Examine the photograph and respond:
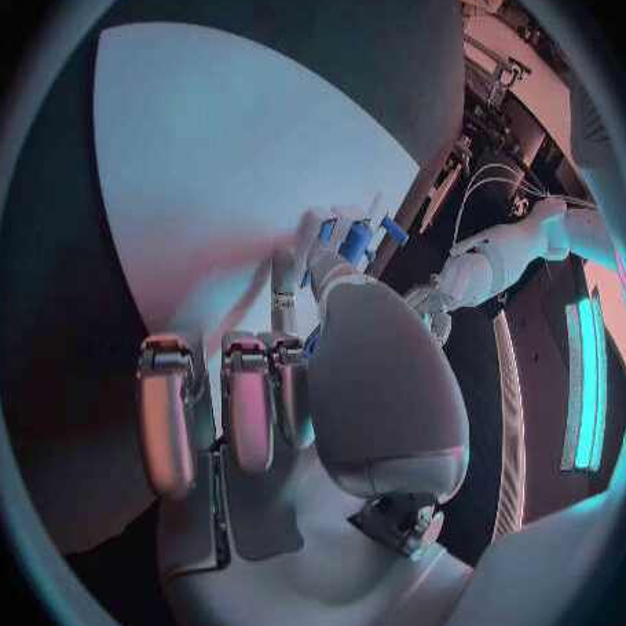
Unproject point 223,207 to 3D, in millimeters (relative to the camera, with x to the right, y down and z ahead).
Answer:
(-42, -40, 75)

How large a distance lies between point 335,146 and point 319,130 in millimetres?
20

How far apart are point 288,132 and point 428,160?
0.380m

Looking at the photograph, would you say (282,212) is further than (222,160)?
Yes

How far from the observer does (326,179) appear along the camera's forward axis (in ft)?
0.389

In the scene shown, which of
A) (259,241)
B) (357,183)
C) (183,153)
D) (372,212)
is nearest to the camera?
(183,153)

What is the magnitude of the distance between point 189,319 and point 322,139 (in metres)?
0.117

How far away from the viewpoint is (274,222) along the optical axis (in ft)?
0.352

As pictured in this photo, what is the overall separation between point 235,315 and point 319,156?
0.347ft

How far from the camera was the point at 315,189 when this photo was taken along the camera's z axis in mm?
116

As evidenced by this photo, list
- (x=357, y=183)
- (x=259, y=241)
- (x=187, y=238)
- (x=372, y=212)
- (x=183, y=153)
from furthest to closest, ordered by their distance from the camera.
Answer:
(x=372, y=212), (x=357, y=183), (x=259, y=241), (x=187, y=238), (x=183, y=153)

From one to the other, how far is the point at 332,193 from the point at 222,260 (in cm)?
9.2

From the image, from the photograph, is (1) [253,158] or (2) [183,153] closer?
(2) [183,153]

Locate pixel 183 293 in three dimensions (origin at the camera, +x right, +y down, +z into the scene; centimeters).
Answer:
(-6.7, -0.8, 8.2)

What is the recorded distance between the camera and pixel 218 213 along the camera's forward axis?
2.95 inches

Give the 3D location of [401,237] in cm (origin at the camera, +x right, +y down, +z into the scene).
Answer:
(12.5, -8.6, 23.7)

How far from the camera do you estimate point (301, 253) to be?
0.147m

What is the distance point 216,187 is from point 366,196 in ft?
0.524

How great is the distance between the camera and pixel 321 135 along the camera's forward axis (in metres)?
0.090

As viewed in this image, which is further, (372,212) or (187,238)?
(372,212)

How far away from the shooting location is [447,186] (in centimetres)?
110.9

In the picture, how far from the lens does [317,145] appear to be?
93mm

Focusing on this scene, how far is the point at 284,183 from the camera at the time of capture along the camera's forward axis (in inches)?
3.70
